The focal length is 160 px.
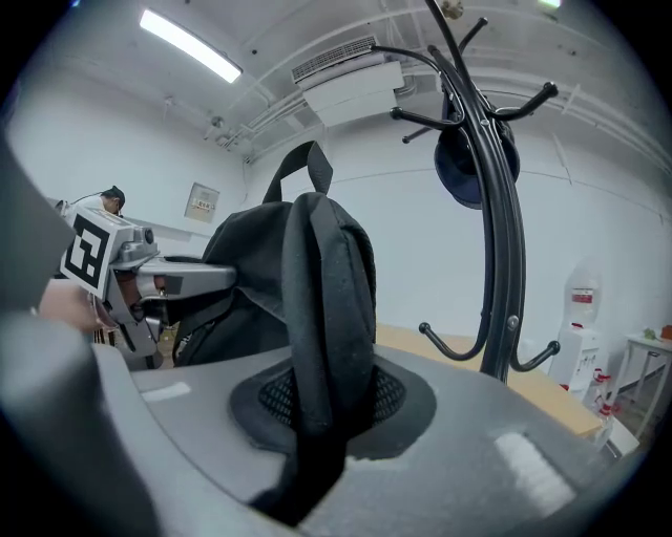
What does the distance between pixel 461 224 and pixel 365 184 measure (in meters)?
0.915

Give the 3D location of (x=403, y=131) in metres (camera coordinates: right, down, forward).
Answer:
(0.683, -1.320, 1.249)

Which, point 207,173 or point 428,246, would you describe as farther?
point 207,173

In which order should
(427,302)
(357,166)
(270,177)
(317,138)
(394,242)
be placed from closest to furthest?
(427,302) < (394,242) < (357,166) < (317,138) < (270,177)

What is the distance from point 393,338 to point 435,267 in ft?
1.996

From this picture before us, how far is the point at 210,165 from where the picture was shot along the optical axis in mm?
1910

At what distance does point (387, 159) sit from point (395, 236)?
2.545 feet

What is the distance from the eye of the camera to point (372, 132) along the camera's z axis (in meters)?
1.411

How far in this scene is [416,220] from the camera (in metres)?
1.180

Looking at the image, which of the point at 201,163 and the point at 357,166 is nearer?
the point at 357,166

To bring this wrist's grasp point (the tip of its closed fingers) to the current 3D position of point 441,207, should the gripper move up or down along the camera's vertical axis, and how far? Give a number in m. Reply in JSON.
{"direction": "up", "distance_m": 0.496}

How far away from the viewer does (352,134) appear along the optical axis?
60.08 inches

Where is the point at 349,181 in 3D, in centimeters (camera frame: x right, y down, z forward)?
(13.6, -82.4, 150.7)

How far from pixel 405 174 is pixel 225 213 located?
104.80 inches

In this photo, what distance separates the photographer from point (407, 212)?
3.989 feet

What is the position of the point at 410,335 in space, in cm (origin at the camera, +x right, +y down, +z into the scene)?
(52.1, 51.0, 99.5)

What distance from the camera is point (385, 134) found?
1.337 meters

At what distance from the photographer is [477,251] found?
0.940 metres

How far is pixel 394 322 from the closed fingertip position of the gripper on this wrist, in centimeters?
125.6

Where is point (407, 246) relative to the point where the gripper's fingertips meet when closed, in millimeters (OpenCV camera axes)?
(583, -178, 1089)

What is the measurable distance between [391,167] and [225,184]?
2.549 metres

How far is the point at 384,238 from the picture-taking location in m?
1.291

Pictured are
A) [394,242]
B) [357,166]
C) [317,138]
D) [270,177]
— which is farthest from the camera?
[270,177]

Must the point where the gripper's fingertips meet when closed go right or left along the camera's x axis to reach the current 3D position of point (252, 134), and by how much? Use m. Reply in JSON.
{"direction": "left", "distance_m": 1.232}

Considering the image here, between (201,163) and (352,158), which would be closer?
(352,158)

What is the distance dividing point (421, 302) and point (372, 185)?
1.121 meters

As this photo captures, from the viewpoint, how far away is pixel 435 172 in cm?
111.4
